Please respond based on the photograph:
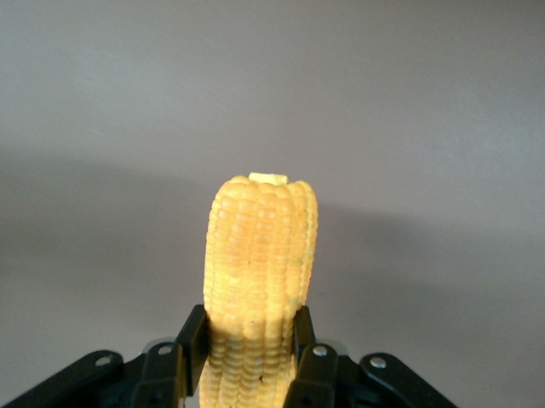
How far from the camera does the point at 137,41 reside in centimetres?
30.7

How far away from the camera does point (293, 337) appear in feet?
0.486

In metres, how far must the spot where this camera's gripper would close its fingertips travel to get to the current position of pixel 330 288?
0.191

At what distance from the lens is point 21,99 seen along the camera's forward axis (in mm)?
318

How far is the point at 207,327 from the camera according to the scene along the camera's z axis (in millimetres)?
148

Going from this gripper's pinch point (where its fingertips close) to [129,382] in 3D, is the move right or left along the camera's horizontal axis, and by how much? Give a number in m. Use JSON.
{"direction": "left", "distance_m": 0.037}

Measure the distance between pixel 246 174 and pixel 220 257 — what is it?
19.1 centimetres

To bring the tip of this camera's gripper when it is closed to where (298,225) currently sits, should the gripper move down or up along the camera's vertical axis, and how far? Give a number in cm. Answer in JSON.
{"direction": "up", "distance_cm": 5.1}

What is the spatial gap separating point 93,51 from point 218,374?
31.2 cm

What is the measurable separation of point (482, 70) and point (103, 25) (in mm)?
356

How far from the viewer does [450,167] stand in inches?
12.56

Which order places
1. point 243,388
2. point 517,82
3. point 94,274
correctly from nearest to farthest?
1. point 243,388
2. point 517,82
3. point 94,274

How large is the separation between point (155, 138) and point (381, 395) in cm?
29.5

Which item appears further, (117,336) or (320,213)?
(117,336)

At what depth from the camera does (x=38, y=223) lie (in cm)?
33.8

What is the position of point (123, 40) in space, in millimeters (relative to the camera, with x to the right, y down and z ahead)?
(-142, -156, 307)

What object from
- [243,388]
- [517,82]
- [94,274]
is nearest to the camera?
[243,388]

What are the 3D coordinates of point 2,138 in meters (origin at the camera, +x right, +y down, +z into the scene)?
(-0.270, -0.067, 0.324)

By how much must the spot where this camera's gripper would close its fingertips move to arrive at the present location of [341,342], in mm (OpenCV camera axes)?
(78, 80, 170)

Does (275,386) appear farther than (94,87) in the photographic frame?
No

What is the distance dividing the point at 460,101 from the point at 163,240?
32.1 cm

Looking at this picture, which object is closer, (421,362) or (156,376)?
(156,376)

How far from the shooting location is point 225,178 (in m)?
0.326

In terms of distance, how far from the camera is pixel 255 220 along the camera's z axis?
137 millimetres

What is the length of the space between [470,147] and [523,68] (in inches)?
3.29

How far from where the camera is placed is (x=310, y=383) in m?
0.093

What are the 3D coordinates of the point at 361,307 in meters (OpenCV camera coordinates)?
(0.091, 0.107, 0.343)
